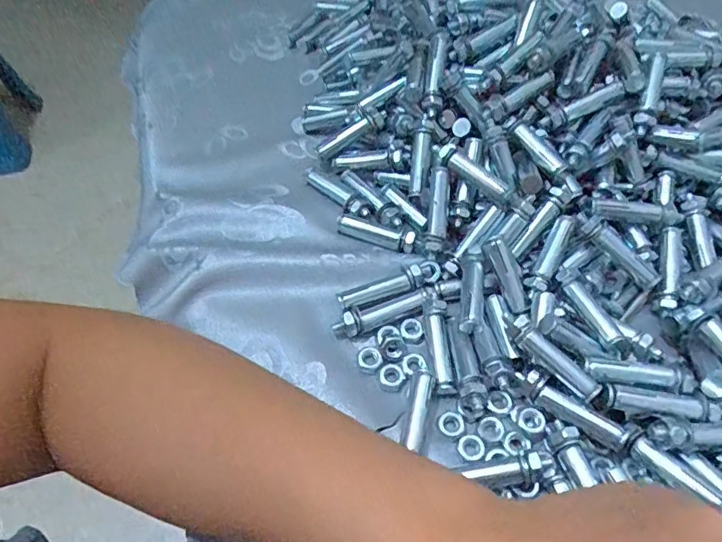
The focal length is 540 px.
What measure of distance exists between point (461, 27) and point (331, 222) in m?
0.17

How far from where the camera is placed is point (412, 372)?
281 millimetres

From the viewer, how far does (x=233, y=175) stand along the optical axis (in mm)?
367

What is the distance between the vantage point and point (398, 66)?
1.198 ft

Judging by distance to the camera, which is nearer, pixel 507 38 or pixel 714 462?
pixel 714 462

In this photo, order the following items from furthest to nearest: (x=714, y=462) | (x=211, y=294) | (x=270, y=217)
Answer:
(x=270, y=217)
(x=211, y=294)
(x=714, y=462)

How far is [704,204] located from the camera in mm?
329

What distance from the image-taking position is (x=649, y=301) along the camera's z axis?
1.007 ft

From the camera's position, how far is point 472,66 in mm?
358

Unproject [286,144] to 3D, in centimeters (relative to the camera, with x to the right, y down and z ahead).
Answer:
(-5.3, -9.0, 38.3)

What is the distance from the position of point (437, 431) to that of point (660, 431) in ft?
0.33

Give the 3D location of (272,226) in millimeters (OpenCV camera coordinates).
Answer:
(-56, -28, 337)

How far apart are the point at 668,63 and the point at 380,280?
9.21 inches

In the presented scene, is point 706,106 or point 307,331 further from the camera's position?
point 706,106

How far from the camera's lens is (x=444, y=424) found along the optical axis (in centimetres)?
26.6

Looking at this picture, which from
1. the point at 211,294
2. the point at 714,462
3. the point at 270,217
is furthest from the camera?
the point at 270,217

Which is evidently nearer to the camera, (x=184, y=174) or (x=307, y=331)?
(x=307, y=331)

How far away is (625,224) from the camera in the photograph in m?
0.32

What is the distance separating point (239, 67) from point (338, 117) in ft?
0.38

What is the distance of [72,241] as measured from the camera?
0.82 m

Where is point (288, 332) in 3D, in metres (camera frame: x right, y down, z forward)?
(-0.040, 0.034, 0.295)

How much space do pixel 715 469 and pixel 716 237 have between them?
147 mm

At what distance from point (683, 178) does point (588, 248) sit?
89mm
